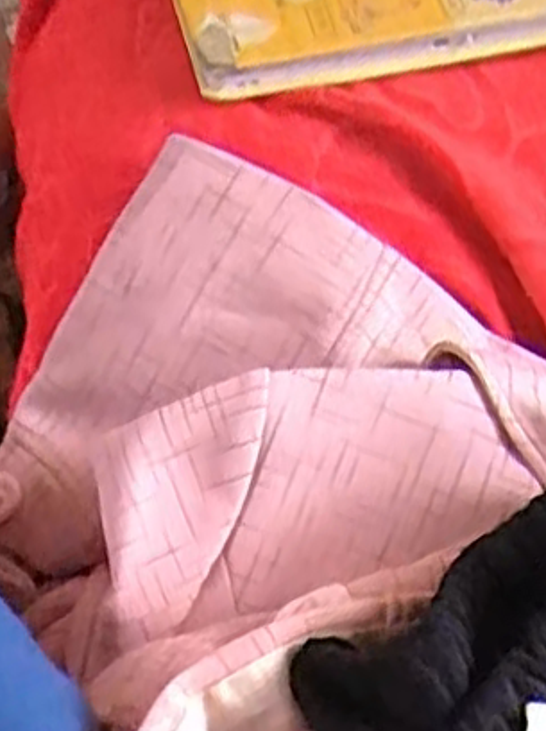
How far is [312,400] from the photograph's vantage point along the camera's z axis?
475mm

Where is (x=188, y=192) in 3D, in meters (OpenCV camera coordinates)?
(-0.041, -0.084, 0.523)

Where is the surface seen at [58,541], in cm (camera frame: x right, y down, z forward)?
(-10.8, 8.9, 54.4)

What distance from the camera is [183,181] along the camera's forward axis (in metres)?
0.522

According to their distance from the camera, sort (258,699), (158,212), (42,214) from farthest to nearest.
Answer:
(42,214) → (158,212) → (258,699)

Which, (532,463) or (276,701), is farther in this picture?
(532,463)

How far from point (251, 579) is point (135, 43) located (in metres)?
0.293

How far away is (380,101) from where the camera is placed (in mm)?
554

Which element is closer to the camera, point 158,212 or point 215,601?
point 215,601

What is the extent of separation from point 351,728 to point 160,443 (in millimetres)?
158

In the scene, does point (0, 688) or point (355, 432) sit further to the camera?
point (355, 432)

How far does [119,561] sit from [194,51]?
0.270m

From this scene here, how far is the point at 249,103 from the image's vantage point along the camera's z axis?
555 mm

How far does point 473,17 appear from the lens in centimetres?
56.4

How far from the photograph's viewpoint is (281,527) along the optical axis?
1.560 ft

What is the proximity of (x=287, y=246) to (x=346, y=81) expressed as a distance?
98mm

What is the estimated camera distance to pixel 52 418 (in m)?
0.552

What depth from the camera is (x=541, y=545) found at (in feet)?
1.326

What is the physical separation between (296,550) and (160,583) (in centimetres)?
6.2

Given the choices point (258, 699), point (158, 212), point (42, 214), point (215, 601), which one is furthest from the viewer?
point (42, 214)

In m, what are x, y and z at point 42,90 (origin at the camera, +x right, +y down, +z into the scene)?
(-0.139, -0.165, 0.648)

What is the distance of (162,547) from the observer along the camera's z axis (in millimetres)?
465

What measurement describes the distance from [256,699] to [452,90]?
33.3 cm
